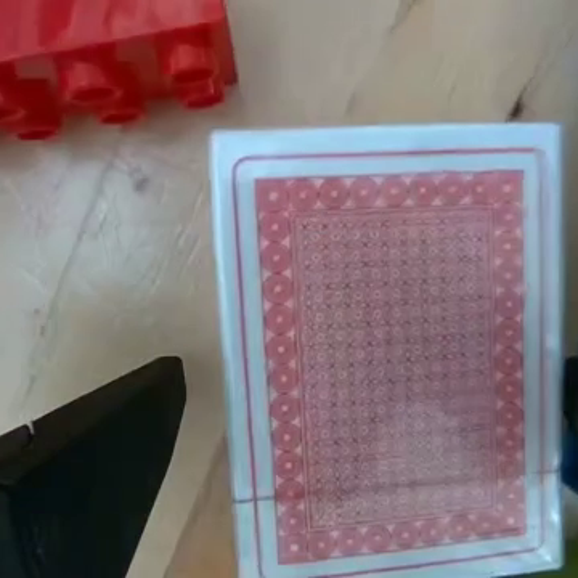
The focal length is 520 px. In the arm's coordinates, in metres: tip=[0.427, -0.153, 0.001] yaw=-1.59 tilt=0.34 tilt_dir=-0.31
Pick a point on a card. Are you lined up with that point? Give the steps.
Card: at (387, 341)
Going straight down, the gripper lands at: (378, 384)
Error right in the image ≈ 0.001 m
Error up in the image ≈ 0.010 m
Image right, in the arm's axes = (cos(yaw), sin(yaw)) = (cos(-1.59), sin(-1.59)) = (-0.019, -1.000)
Image up, in the arm's axes = (-sin(yaw), cos(yaw)) = (1.000, -0.019)
Move = error right × image right + error up × image up = 0.001 × (-0.019, -1.000) + 0.010 × (1.000, -0.019) = (0.010, -0.001) m
Target = tip + move = (0.427, -0.153) + (0.010, -0.001) = (0.437, -0.154) m
Distance to move = √(0.010² + (-0.001)²) = 0.010 m
Lined up (within 0.02 m)? 0.010 < 0.02, so yes
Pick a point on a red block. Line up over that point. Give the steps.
Red block: at (24, 65)
Going straight down, the gripper lands at: (378, 384)
Error right in the image ≈ -0.061 m
Error up in the image ≈ 0.057 m
Image right, in the arm's axes = (cos(yaw), sin(yaw)) = (cos(-1.59), sin(-1.59)) = (-0.019, -1.000)
Image up, in the arm's axes = (-sin(yaw), cos(yaw)) = (1.000, -0.019)
Move = error right × image right + error up × image up = -0.061 × (-0.019, -1.000) + 0.057 × (1.000, -0.019) = (0.058, 0.060) m
Target = tip + move = (0.427, -0.153) + (0.058, 0.060) = (0.485, -0.093) m
Distance to move = √(0.058² + 0.060²) = 0.083 m
Lined up already (within 0.02 m)? 0.083 ≥ 0.02, so no
